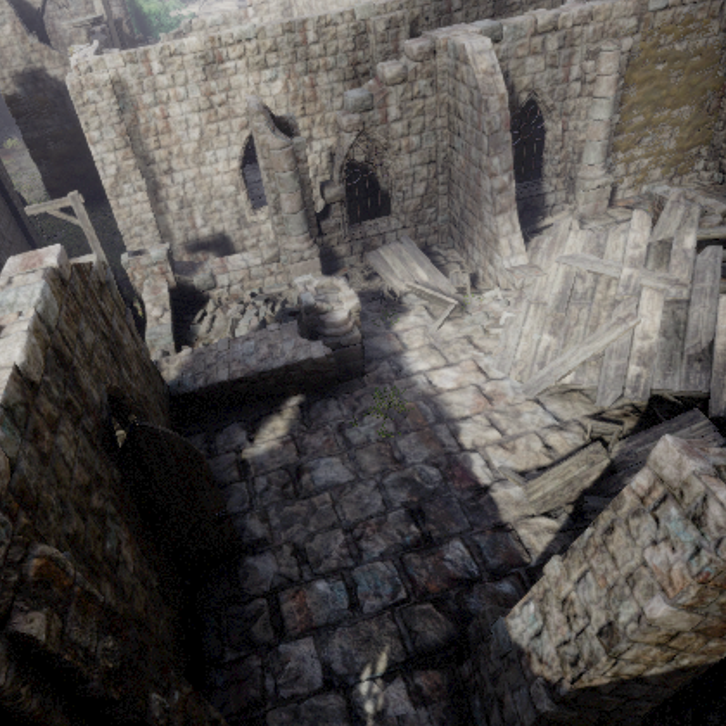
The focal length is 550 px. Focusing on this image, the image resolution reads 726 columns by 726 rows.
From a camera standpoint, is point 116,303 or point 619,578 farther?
point 116,303

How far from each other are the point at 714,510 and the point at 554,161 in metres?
16.1

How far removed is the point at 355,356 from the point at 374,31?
11498mm

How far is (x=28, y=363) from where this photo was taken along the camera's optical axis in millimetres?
5436

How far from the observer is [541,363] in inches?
529

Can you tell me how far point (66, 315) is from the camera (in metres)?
7.15

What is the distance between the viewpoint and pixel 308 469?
38.6 ft

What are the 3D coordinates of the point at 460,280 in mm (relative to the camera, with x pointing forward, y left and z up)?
(16362, -2759, 2331)

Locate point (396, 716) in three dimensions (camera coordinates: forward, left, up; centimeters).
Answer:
(778, -47, -510)

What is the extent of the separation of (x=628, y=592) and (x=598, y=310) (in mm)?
9125

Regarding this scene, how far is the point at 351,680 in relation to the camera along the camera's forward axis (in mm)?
8220

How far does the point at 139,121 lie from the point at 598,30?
14.1m

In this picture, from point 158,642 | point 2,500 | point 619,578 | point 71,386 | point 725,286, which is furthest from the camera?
point 725,286

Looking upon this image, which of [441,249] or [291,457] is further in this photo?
[441,249]

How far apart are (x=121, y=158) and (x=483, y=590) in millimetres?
16829

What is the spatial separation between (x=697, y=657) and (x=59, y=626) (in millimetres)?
6311

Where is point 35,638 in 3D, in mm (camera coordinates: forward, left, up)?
(3563, 2259, -1901)

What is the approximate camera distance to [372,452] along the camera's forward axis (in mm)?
11957

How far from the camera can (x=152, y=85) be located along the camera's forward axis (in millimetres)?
17386

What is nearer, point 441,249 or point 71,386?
point 71,386

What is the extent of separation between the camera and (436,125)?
1702 cm

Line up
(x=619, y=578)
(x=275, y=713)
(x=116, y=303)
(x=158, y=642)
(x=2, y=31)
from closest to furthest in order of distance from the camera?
(x=619, y=578), (x=158, y=642), (x=275, y=713), (x=116, y=303), (x=2, y=31)

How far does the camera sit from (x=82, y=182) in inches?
1196
